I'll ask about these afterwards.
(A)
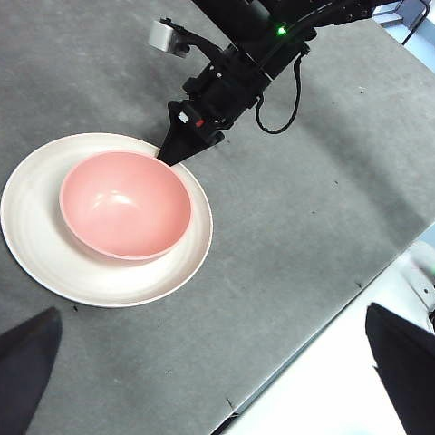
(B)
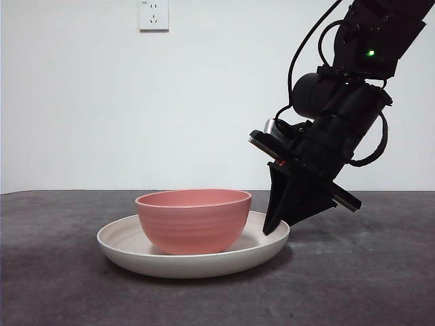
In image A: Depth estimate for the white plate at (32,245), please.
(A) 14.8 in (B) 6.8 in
(A)
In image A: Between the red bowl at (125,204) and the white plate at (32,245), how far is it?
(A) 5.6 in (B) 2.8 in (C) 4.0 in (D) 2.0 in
(C)
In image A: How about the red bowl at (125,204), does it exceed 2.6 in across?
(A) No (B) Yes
(B)
